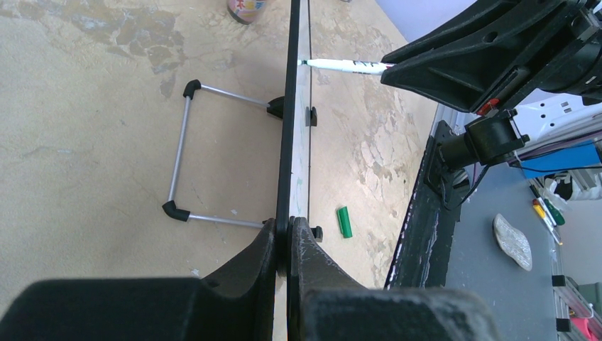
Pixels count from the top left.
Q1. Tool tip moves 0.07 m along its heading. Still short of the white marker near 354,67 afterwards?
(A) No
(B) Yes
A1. B

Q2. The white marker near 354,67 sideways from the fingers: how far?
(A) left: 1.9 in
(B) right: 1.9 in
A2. B

